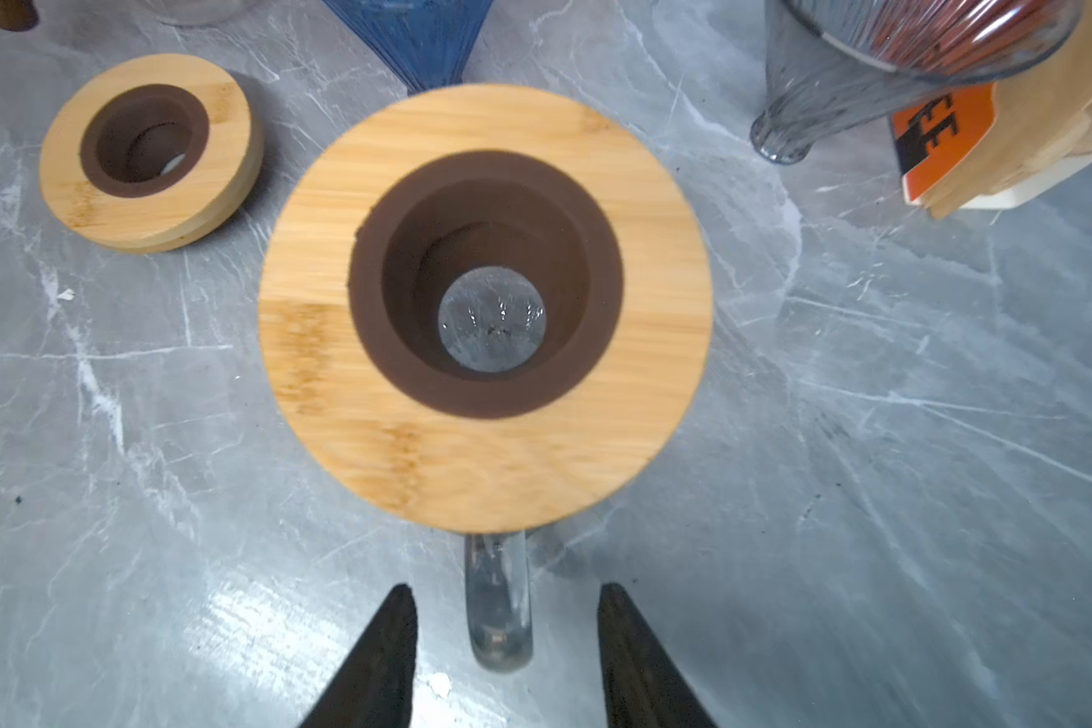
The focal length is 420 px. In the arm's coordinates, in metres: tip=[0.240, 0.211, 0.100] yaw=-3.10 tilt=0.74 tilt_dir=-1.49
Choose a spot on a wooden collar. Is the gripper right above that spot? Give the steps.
Wooden collar: pixel (486, 456)
Where the gripper would land: (511, 597)
Gap right in the picture ≈ -0.004 m
Gap up in the picture ≈ 0.029 m
Picture right, in the arm's axes = (cos(yaw), sin(yaw)) = (cos(-3.10), sin(-3.10)) = (-0.999, -0.042)
Picture up, in the arm's axes = (-sin(yaw), cos(yaw)) = (0.042, -0.999)
Move = gap right × picture right + gap up × picture up = -0.004 × (-0.999, -0.042) + 0.029 × (0.042, -0.999) = (0.005, -0.029) m
Target = tip + move = (0.240, 0.211) + (0.005, -0.029) = (0.245, 0.182) m
Length of the move = √(0.005² + (-0.029)²) = 0.029 m
Lined up (within 0.02 m)? 0.029 ≥ 0.02, so no
